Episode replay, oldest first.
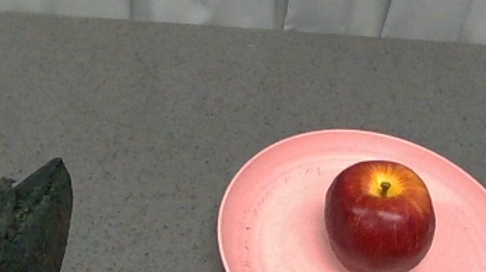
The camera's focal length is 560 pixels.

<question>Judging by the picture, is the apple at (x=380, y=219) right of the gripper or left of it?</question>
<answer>Right</answer>
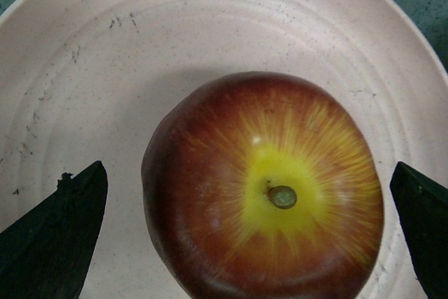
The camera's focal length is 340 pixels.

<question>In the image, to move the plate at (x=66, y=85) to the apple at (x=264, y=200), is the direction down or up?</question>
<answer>Down</answer>
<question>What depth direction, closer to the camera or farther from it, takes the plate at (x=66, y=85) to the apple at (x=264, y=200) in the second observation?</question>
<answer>Closer</answer>
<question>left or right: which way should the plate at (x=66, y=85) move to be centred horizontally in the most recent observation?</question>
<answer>Right</answer>
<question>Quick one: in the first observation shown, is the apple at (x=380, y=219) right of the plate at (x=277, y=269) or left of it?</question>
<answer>Right</answer>
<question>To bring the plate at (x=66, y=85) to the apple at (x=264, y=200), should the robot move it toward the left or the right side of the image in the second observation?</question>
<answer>Right</answer>
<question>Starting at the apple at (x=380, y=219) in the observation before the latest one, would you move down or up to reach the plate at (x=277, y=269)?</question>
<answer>Down</answer>
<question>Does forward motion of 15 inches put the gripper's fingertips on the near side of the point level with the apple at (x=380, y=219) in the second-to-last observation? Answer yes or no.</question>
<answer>No</answer>
